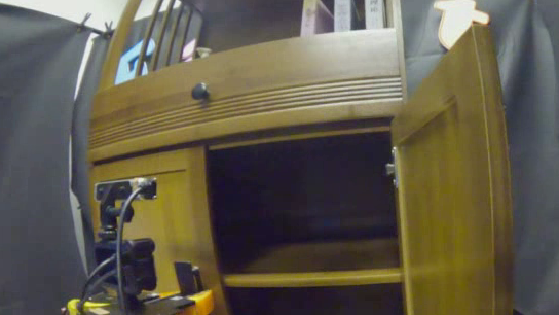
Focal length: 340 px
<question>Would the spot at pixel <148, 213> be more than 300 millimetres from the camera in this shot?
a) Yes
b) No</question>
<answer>a</answer>
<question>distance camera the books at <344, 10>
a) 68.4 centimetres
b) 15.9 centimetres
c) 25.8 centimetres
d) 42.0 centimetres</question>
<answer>a</answer>
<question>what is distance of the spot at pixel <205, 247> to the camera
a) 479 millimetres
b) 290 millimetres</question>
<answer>a</answer>
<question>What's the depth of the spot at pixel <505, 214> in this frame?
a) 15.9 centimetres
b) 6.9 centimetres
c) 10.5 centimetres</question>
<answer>c</answer>
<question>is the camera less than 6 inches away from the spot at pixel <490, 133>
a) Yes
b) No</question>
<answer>a</answer>
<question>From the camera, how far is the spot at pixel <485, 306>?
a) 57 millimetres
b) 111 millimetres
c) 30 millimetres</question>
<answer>b</answer>
